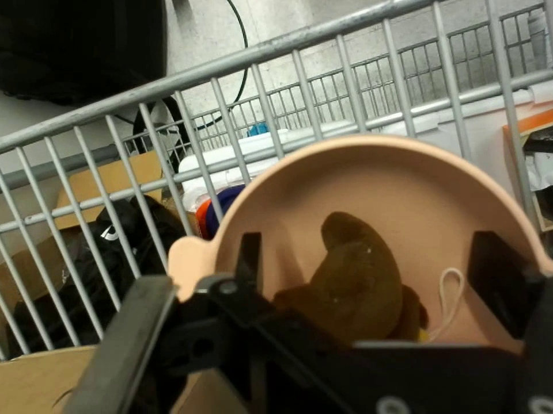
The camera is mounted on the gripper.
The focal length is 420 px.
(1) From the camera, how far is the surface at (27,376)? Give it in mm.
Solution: Depth: 241 mm.
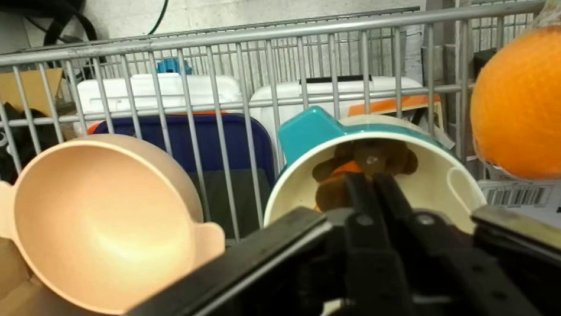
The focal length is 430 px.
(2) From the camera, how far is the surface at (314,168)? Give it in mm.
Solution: Depth: 260 mm.
